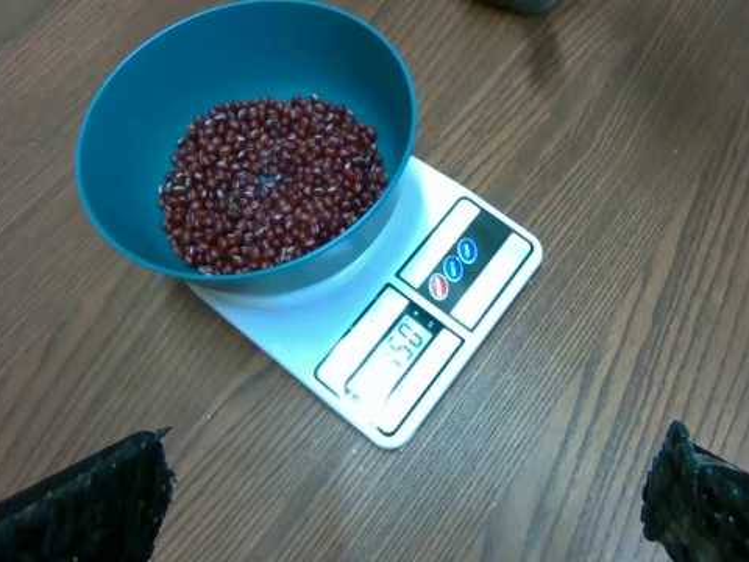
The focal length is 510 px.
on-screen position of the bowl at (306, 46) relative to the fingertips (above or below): Above.
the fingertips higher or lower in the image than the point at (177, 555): Higher.
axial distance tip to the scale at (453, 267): 200 mm.
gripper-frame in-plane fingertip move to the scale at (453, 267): Right by 21 mm, down by 51 mm.
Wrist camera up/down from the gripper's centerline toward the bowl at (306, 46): Up.
